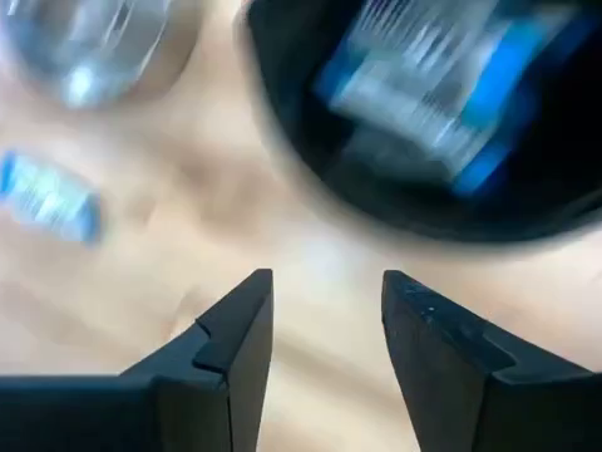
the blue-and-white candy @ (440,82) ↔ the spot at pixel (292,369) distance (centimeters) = 20.4
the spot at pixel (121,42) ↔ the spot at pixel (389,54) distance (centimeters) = 15.9
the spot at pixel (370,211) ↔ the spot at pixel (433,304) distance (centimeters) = 7.4
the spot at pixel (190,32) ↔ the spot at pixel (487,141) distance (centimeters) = 19.1
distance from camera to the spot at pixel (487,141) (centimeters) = 18.3
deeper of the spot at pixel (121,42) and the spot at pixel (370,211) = spot at pixel (121,42)
